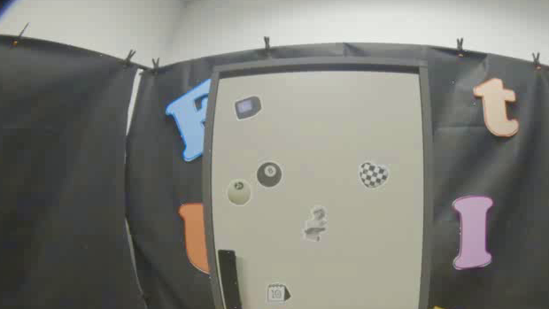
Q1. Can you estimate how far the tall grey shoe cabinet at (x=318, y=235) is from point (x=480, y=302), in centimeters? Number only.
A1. 100.7

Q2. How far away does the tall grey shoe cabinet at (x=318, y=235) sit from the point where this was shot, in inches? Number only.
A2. 14.8

